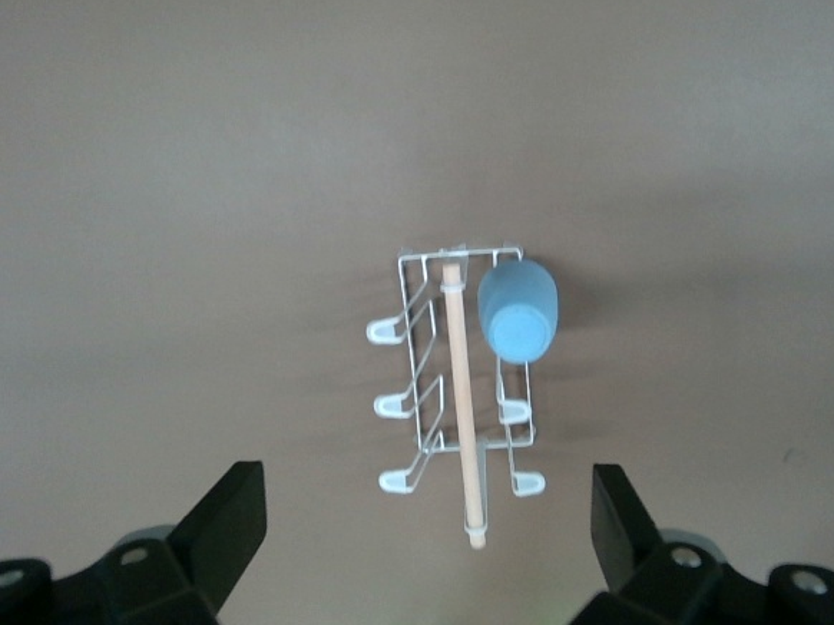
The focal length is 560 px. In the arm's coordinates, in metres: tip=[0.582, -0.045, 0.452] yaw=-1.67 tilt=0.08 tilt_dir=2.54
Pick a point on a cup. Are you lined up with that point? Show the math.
Cup: at (516, 310)
Spot straight below the gripper: (464, 309)
Error right in the image ≈ 0.042 m
Error up in the image ≈ -0.004 m
Image right, in the arm's axes = (cos(yaw), sin(yaw)) = (cos(-1.67), sin(-1.67)) = (-0.099, -0.995)
Image up, in the arm's axes = (-sin(yaw), cos(yaw)) = (0.995, -0.099)
Move = error right × image right + error up × image up = 0.042 × (-0.099, -0.995) + (-0.004) × (0.995, -0.099) = (-0.008, -0.041) m
New position = tip + move = (0.582, -0.045) + (-0.008, -0.041) = (0.574, -0.086) m
Length of the move = √((-0.008)² + (-0.041)²) = 0.042 m
Lined up (within 0.02 m)? 0.042 ≥ 0.02, so no
